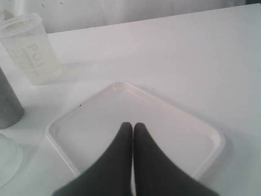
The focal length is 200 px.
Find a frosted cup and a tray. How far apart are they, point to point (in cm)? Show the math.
Frosted cup: at (31, 49), depth: about 43.6 cm
Tray: at (81, 127), depth: about 34.9 cm
Gap across the image: about 19.9 cm
Depth gap = 43.6 - 34.9 = 8.7 cm
Distance = sqrt(gap across the image^2 + depth gap^2) = sqrt(19.9^2 + 8.7^2) = 21.7 cm
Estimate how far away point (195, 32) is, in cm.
56.8
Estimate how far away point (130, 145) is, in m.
0.09
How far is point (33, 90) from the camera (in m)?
0.47
